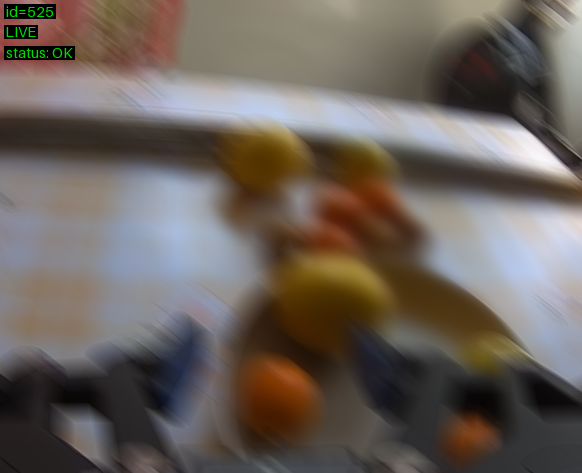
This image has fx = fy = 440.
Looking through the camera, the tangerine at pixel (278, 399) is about 7.4 in away.
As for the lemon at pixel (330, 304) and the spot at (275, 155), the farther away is the spot at (275, 155).
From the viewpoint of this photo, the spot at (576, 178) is 19.4 in away.
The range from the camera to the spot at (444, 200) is 16.3 in.
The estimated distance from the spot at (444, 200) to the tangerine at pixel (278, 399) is 11.5 in.
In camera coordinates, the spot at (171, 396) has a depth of 3.8 in.
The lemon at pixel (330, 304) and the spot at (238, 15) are 51.6 in apart.
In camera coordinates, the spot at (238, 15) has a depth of 50.6 in.
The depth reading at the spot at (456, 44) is 53.5 in.
